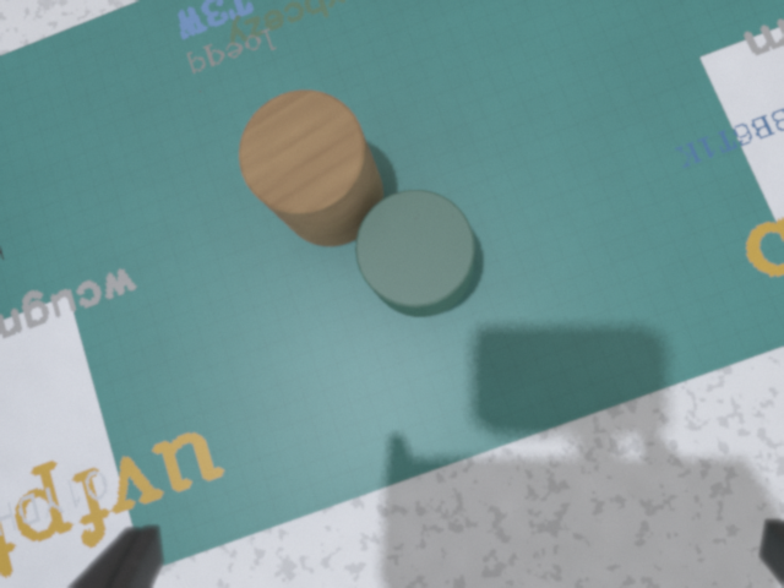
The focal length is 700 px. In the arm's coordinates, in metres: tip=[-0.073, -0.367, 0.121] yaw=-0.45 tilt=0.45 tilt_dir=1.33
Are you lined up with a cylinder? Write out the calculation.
Cylinder: at (415, 252)
Going straight down, the gripper lands at: (463, 446)
Offset right in the picture: about -0.015 m
Offset up in the picture: about 0.068 m
Picture right, in the arm's axes = (cos(yaw), sin(yaw)) = (cos(-0.45), sin(-0.45)) = (0.900, -0.435)
Picture up, in the arm's axes = (-sin(yaw), cos(yaw)) = (0.435, 0.900)
Move = offset right * picture right + offset up * picture up = -0.015 * (0.900, -0.435) + 0.068 * (0.435, 0.900) = (0.016, 0.068) m
New position = tip + move = (-0.073, -0.367) + (0.016, 0.068) = (-0.057, -0.299) m
Distance to move = sqrt(0.016^2 + 0.068^2) = 0.070 m
Lined up (within 0.02 m)? 0.070 >= 0.02, so no
